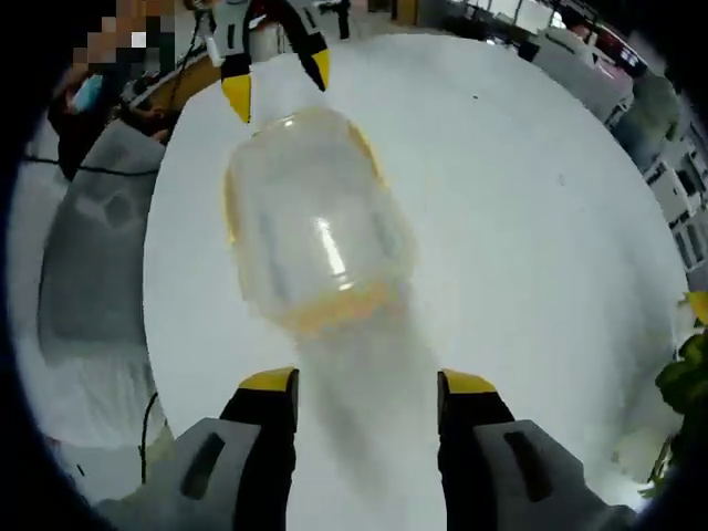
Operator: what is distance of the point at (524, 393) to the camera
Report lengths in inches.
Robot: 6.0 inches.
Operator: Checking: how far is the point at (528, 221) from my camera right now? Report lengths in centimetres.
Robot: 20.8 centimetres.
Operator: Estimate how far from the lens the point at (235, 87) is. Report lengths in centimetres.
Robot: 12.8 centimetres.
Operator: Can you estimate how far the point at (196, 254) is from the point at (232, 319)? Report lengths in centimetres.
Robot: 9.6 centimetres.
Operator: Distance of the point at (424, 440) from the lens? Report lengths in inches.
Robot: 5.9 inches.
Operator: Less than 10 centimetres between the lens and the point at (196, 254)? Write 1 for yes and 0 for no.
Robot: 0
